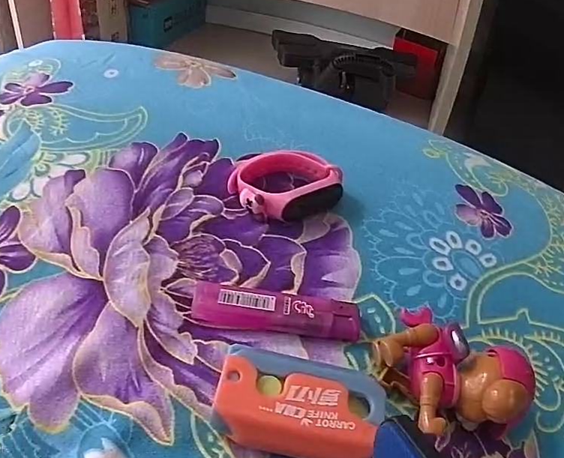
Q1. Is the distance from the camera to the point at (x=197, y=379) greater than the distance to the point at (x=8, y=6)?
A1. no

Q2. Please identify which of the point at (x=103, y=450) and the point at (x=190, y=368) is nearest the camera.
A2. point at (x=103, y=450)

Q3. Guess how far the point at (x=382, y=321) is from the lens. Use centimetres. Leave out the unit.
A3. 22.7

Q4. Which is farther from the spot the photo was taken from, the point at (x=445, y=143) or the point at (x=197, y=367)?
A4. point at (x=445, y=143)

